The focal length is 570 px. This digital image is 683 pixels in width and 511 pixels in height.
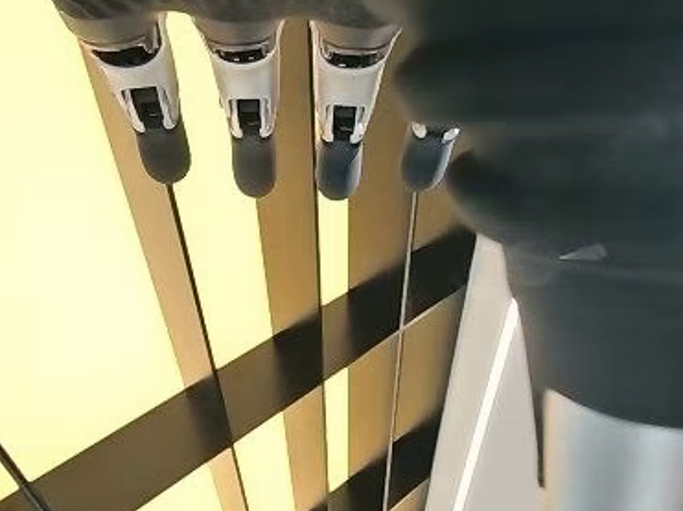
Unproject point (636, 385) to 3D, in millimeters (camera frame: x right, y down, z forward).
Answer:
(38, 17, 77)

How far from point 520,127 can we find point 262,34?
73 mm

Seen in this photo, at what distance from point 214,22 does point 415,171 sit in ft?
0.302

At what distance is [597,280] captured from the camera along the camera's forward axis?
0.236ft

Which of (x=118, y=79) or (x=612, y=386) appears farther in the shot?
(x=118, y=79)

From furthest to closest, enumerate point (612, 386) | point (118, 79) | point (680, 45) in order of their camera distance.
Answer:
point (118, 79) → point (612, 386) → point (680, 45)

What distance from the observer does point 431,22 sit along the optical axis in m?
0.065

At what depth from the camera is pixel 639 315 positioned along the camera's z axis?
72 mm

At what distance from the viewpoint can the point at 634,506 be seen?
8.8cm

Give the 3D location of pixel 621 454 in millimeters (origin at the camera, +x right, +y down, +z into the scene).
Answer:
(39, 29, 84)

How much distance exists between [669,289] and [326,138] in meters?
0.118

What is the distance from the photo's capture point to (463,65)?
6.5cm

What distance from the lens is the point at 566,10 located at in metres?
0.059

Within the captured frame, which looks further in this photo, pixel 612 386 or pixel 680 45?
pixel 612 386

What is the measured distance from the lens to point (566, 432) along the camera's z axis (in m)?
0.088

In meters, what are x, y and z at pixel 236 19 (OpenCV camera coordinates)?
(-0.017, -0.037, 0.093)

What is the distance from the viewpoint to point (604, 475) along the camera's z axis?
0.088 m

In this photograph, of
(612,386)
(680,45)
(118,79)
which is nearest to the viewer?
(680,45)

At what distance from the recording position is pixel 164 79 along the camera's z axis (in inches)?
5.24

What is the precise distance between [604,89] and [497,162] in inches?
0.51

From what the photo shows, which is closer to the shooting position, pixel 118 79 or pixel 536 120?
pixel 536 120
